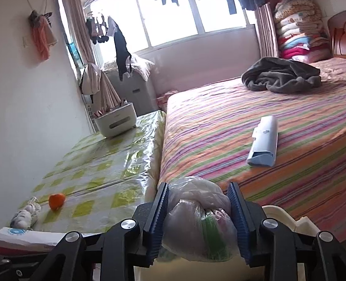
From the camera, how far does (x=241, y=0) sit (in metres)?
1.874

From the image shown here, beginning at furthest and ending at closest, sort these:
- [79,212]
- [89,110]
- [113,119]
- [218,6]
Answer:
1. [218,6]
2. [89,110]
3. [113,119]
4. [79,212]

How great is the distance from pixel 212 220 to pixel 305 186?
12.23 inches

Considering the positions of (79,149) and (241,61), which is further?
(241,61)

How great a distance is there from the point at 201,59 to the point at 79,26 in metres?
1.764

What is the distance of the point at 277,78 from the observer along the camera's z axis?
0.764 metres

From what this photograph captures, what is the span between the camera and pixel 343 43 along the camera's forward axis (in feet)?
4.140

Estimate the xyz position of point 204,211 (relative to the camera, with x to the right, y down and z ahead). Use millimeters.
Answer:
(17, 39, 99)

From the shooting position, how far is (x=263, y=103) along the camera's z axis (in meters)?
0.639

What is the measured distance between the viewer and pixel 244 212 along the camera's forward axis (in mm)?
85

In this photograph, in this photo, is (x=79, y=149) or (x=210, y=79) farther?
(x=210, y=79)

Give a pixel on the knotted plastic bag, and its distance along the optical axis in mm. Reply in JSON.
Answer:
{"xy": [199, 227], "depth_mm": 90}

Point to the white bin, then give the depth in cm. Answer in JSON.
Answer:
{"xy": [283, 213], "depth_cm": 20.7}

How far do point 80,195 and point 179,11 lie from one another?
9.238 ft

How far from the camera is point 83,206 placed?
1.336 feet

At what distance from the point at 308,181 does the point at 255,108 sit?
368mm

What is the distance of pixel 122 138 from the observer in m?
0.849

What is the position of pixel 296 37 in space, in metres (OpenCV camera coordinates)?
(1.527, -1.346, 1.792)

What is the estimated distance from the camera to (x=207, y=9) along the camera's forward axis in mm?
2354
